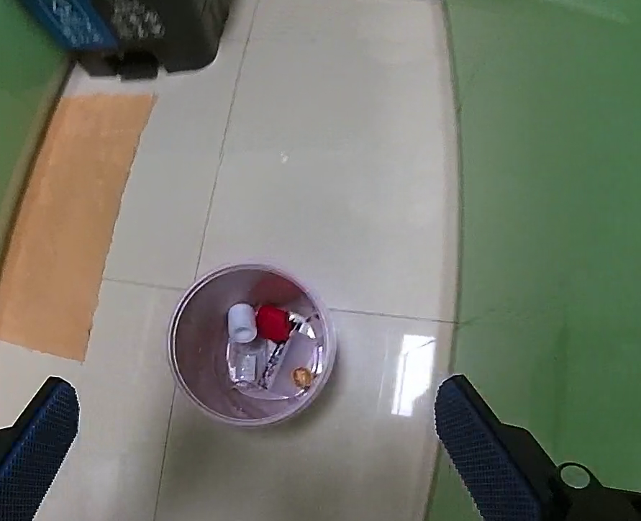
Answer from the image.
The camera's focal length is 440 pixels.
the spot at pixel [221, 34] compared to the spot at pixel [352, 495], nearer	spot at pixel [352, 495]
camera range to the spot at pixel [277, 51] (millimeters)	901
depth reading for the spot at pixel [38, 257] (millimeters)	793
camera-to-spot at pixel [21, 77] distance (millimeters)	754
camera-nearest of the spot at pixel [117, 132] and the spot at pixel [565, 336]	spot at pixel [565, 336]
straight-line distance the spot at pixel [352, 495] to the spot at pixel [117, 132] (millimeters)	861
